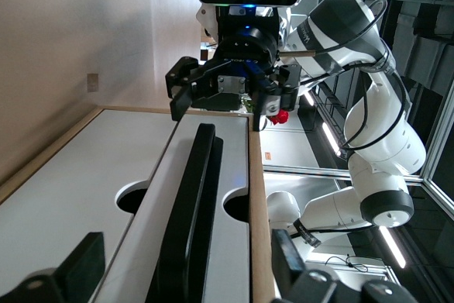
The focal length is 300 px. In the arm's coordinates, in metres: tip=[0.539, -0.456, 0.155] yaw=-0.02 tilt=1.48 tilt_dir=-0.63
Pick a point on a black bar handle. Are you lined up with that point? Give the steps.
Black bar handle: at (190, 215)
Spot straight below the gripper: (187, 237)
Gap right in the picture: about 0.014 m
Gap up in the picture: about 0.000 m
Picture right, in the arm's axes = (cos(yaw), sin(yaw)) = (cos(-0.02), sin(-0.02)) = (1.000, -0.020)
Picture up, in the arm's axes = (-sin(yaw), cos(yaw)) = (0.020, 1.000)
Move = gap right * picture right + gap up * picture up = 0.014 * (1.000, -0.020) + 0.000 * (0.020, 1.000) = (0.014, 0.000) m
Goal = tip + move = (0.539, -0.456) + (0.014, 0.000) = (0.553, -0.456) m
Length of the move = sqrt(0.014^2 + 0.000^2) = 0.014 m
Lined up (within 0.02 m)? 0.014 < 0.02, so yes
